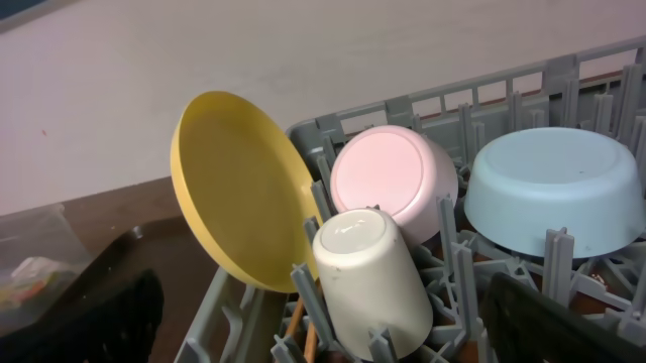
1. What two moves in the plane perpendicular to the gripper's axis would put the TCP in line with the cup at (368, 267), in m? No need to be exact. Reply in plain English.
In gripper coordinates, pointing the fingers straight at the cup at (368, 267) calls for a shift of 0.03 m to the right and 0.05 m down.
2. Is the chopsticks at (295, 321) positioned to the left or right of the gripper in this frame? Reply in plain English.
Measured against the claw, the chopsticks at (295, 321) lies left.
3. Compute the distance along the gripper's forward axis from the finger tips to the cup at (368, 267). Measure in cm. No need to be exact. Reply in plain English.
Ignoring sideways offset, the cup at (368, 267) is ahead of the fingertips along the gripper's pointing direction by 8 cm.
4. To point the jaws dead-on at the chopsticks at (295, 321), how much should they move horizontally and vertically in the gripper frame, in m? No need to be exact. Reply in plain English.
To center the chopsticks at (295, 321) on the tool axis, the gripper moves 0.02 m to the left and 0.14 m down.
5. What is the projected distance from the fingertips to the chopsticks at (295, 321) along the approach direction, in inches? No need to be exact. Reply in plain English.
The forward distance from the fingertips along the gripper's axis to the chopsticks at (295, 321) is 5 in.
